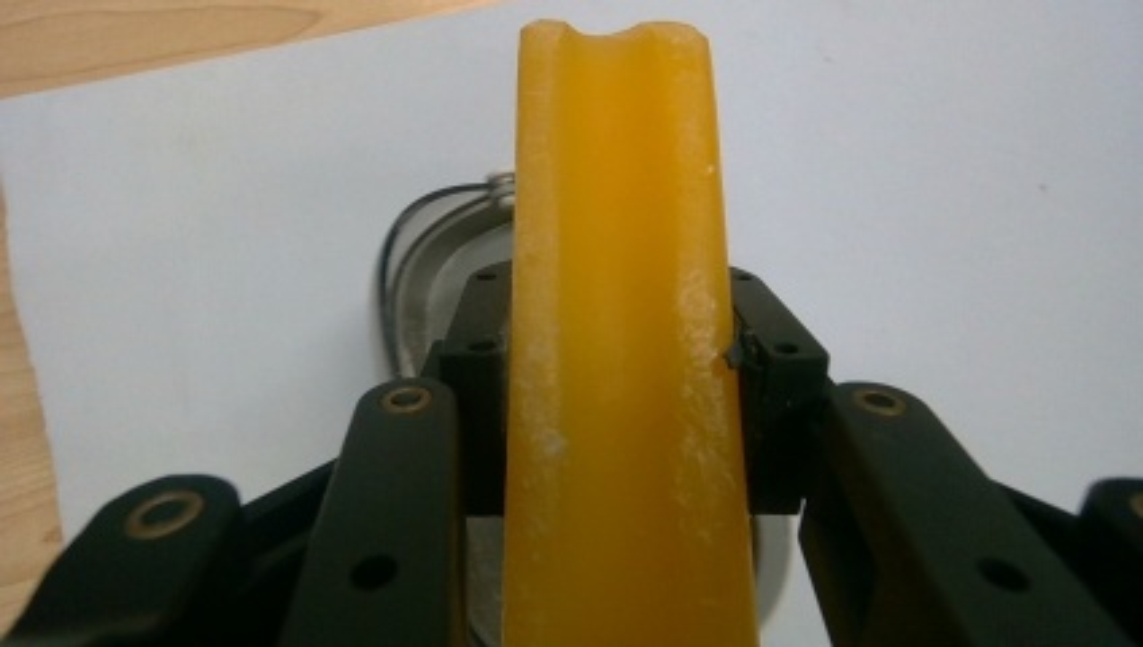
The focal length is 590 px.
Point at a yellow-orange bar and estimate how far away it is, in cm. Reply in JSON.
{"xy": [624, 518], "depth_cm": 7.5}
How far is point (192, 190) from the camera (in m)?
0.189
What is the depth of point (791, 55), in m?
0.226
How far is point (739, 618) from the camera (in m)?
0.073
